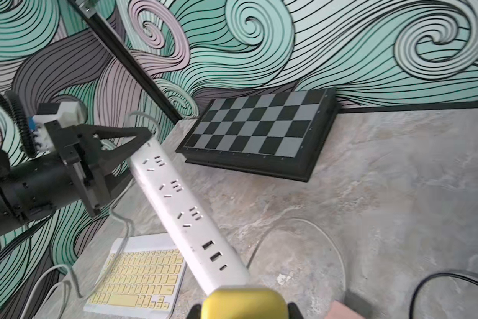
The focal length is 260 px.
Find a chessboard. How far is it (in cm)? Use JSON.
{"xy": [260, 134], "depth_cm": 51.9}
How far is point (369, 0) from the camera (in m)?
0.372
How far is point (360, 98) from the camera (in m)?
0.489
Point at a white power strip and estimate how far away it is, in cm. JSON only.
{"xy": [214, 262], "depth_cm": 26.9}
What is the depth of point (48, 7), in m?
0.614
